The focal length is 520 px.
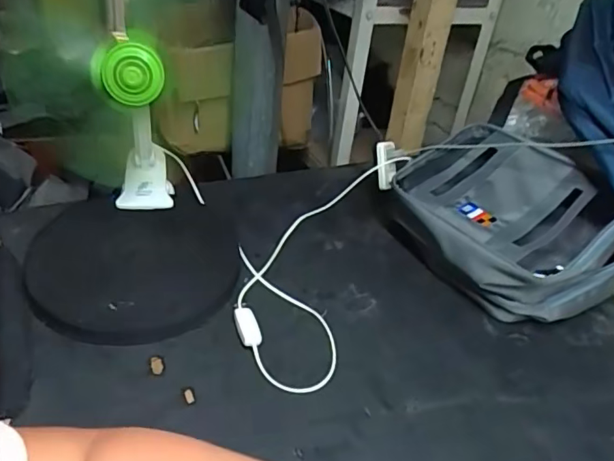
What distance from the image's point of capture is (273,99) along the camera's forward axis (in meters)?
1.168

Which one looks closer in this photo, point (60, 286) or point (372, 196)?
point (60, 286)

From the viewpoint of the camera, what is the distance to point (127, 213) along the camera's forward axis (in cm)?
76.4

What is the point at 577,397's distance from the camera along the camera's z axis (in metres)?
0.612

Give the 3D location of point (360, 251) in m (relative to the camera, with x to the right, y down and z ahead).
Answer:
(0.082, 0.032, 0.810)

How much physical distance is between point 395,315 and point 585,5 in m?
0.592

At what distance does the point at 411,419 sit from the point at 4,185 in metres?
0.980

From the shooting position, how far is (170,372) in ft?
1.880

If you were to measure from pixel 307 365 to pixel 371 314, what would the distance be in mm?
137

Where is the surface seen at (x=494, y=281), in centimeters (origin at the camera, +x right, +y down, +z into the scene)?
(24.1, 6.6, 68.7)

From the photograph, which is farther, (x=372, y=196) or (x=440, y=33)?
(x=440, y=33)

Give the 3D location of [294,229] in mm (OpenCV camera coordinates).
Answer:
(-21, -2, 809)

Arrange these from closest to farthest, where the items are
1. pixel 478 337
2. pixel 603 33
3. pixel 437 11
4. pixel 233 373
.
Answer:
1. pixel 233 373
2. pixel 478 337
3. pixel 603 33
4. pixel 437 11

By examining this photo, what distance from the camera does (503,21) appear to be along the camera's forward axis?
1442 millimetres

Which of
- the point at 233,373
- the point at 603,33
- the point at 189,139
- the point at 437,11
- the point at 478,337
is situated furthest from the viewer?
the point at 189,139

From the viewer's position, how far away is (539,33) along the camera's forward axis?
1416mm

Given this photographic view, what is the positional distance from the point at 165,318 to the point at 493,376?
0.398 m

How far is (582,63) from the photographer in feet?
2.663

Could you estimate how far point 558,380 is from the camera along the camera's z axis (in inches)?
24.88

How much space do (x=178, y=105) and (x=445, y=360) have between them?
0.890m

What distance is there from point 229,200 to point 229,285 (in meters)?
0.197

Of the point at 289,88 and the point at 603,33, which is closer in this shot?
the point at 603,33

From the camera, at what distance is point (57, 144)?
1373 millimetres
